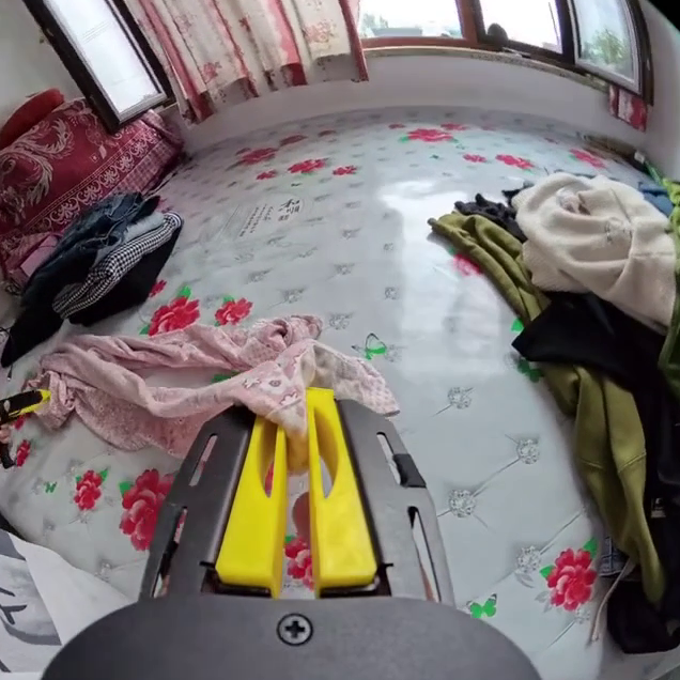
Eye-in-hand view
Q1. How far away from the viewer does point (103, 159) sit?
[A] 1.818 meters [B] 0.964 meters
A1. [B]

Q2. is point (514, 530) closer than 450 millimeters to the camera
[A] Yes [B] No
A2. [A]

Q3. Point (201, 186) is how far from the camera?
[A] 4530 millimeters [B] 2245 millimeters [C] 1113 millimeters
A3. [C]

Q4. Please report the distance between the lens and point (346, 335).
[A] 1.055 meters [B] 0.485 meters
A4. [B]

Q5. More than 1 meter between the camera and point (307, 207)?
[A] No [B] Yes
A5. [A]

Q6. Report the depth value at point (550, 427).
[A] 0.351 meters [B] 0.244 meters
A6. [A]

